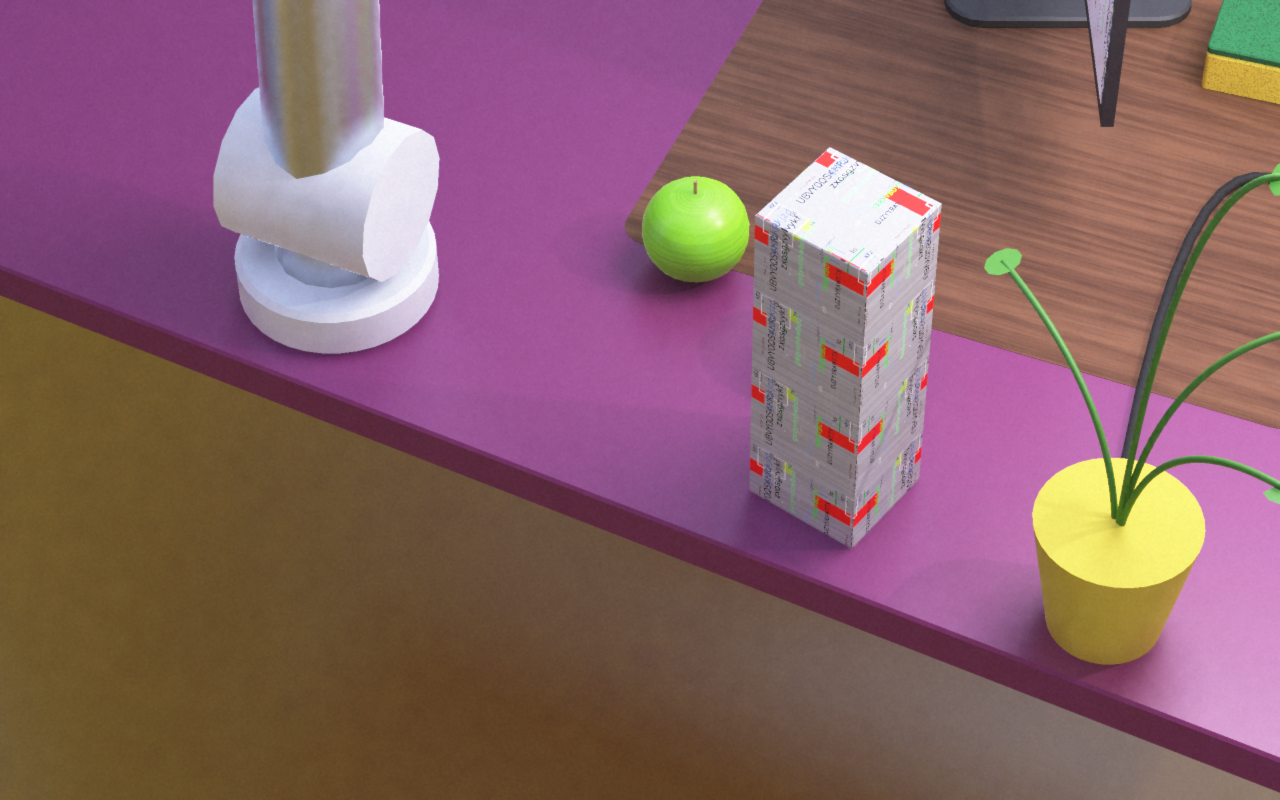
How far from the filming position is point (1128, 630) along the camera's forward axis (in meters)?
1.685

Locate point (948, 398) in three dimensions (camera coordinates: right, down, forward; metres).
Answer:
(0.188, -0.001, 1.857)

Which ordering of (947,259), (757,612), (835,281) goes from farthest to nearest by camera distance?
(757,612) > (947,259) > (835,281)

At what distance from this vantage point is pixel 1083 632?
1.695 metres

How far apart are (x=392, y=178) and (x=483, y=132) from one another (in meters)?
0.214

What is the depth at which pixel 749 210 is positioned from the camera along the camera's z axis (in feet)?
6.470

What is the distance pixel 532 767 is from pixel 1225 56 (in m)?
0.836

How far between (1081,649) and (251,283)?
1.832ft

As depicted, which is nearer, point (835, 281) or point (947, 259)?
point (835, 281)

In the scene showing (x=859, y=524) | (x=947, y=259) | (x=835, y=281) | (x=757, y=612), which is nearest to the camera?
(x=835, y=281)

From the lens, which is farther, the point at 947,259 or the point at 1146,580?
the point at 947,259

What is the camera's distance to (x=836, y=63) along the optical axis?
206.9 centimetres

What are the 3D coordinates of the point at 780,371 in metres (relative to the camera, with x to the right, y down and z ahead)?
(0.079, -0.016, 1.715)

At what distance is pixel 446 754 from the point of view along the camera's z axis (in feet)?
8.123

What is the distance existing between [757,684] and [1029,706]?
0.733ft

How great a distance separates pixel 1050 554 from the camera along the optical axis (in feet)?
5.452

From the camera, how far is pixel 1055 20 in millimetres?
2084

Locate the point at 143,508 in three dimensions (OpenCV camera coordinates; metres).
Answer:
(-0.433, 0.095, 2.660)

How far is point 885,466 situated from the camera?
1.759m

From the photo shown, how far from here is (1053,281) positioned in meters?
1.924

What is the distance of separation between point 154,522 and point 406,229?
857mm

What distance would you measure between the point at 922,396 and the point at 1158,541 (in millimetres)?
169
